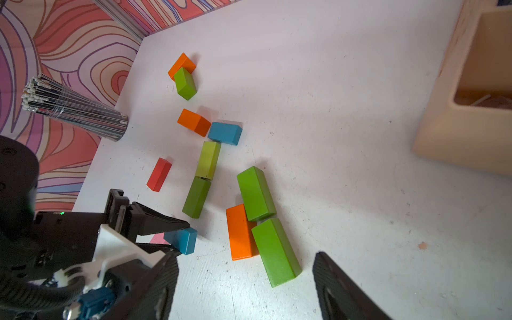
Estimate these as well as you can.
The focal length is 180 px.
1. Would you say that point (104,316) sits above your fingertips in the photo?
No
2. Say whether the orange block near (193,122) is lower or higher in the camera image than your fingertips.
Higher
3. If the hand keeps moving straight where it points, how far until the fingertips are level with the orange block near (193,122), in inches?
10 inches
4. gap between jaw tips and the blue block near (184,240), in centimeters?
20 centimeters
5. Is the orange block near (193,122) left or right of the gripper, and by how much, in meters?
Left 0.10 meters
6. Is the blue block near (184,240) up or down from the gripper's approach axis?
Down
